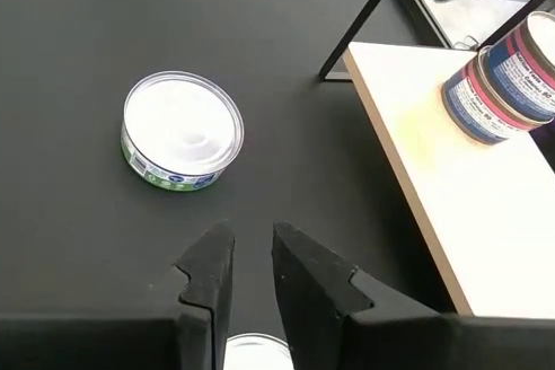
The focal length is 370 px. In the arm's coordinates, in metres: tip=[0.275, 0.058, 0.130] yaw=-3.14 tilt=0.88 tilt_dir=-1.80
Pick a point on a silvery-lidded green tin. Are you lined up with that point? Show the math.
Silvery-lidded green tin: at (183, 129)
Spot straight below the gripper: (180, 302)
Gap right in the image ≈ -0.010 m
Gap up in the image ≈ 0.107 m
Image right, in the arm's axes = (cos(yaw), sin(yaw)) = (cos(-3.14), sin(-3.14)) = (-1.000, -0.002)
Image up, in the arm's axes = (-sin(yaw), cos(yaw)) = (0.002, -1.000)
Move = gap right · image right + gap up · image up = -0.010 · (-1.000, -0.002) + 0.107 · (0.002, -1.000) = (0.010, -0.107) m
Target = tip + move = (0.275, 0.058) + (0.010, -0.107) = (0.285, -0.049) m
Length of the move = √(0.010² + (-0.107)²) = 0.107 m
Lined up (within 0.02 m)? 0.107 ≥ 0.02, so no
